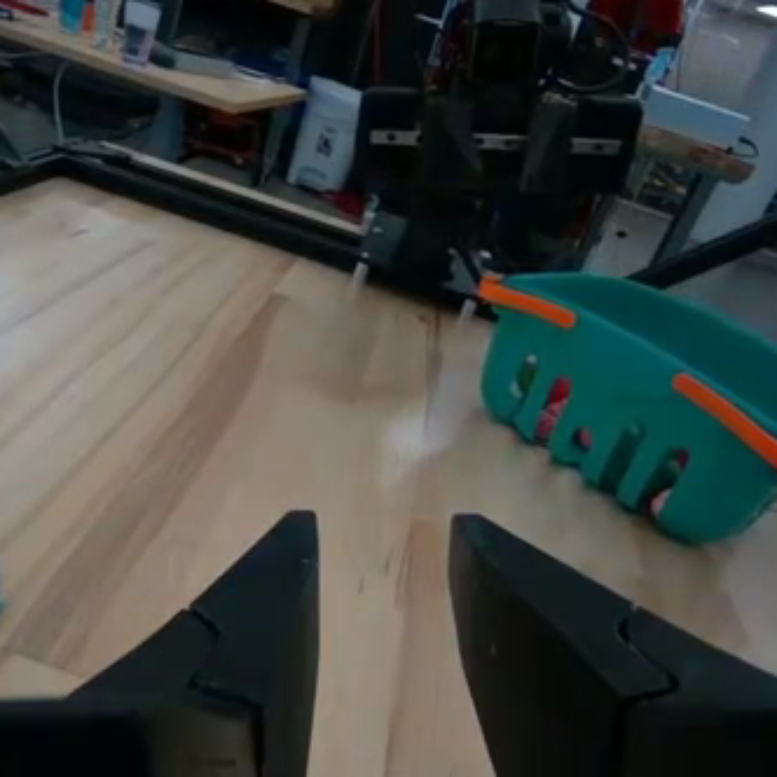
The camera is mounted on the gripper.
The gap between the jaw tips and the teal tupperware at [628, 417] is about 38.4 centimetres.
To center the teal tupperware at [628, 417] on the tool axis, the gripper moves 17.5 centimetres right and 9.5 centimetres down.
